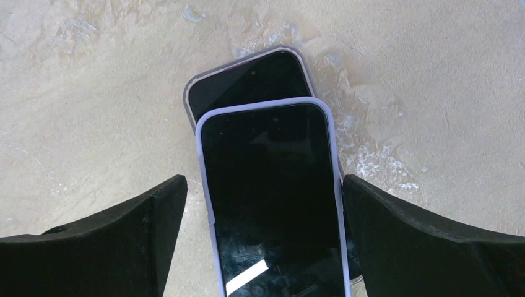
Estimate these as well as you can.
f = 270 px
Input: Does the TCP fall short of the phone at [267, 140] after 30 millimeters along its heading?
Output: No
